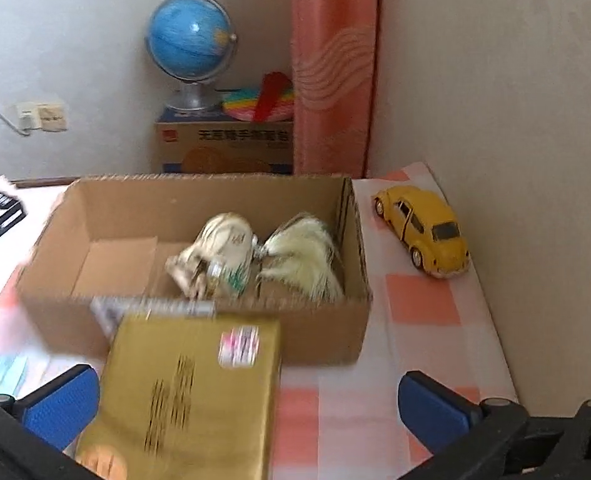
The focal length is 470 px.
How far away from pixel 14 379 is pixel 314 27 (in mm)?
698

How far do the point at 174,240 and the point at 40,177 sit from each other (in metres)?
1.24

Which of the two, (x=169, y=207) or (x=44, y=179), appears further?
(x=44, y=179)

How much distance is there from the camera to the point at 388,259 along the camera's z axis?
39.6 cm

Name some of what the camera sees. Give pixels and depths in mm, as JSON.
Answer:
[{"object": "globe", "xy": [192, 36], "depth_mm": 948}, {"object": "pale furry tuft", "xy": [304, 261], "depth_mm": 360}, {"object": "yellow toy car", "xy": [423, 230], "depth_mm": 377}, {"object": "gold box", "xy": [192, 399], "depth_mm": 217}]

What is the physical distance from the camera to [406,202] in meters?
0.40

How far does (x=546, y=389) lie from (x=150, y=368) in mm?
240

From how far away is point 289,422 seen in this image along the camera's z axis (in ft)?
0.89

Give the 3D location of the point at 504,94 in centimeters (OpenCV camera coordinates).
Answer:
(16.5, -11.5, 32.8)

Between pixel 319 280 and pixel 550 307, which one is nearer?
pixel 550 307

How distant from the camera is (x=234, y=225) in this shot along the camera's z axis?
1.038ft

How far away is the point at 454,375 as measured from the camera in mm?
300

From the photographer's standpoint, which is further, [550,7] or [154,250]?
[154,250]

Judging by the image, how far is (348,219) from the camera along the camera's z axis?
0.35 metres

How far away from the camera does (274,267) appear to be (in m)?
0.36

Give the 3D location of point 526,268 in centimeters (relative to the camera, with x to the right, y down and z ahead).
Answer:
(16.2, 1.8, 29.8)

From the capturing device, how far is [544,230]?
0.28 metres

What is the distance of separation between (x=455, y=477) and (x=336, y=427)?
22.2 centimetres
